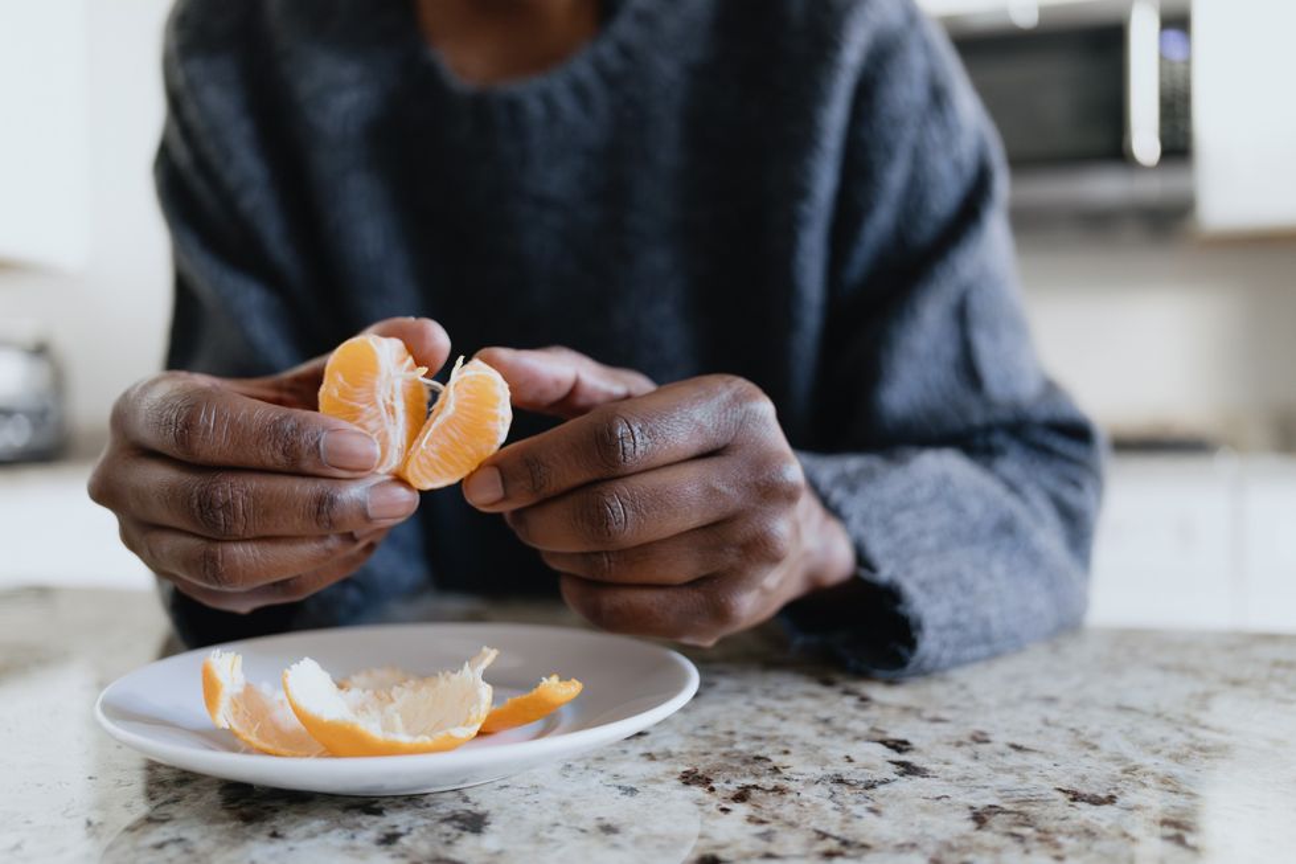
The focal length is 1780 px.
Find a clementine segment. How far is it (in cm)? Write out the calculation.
Position in the image: (377, 393)
Endpoints: (351, 339), (404, 459)
Apparent size = sqrt((404 - 351)**2 + (459 - 339)**2) = 131 px
Actual size ~ 4.3 cm
Depth = focal length * actual size / apparent size = 1780 * 4.3 / 131 = 58.4 cm
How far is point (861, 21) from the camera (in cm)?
82.0
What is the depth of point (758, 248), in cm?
85.4
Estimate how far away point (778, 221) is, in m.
0.833
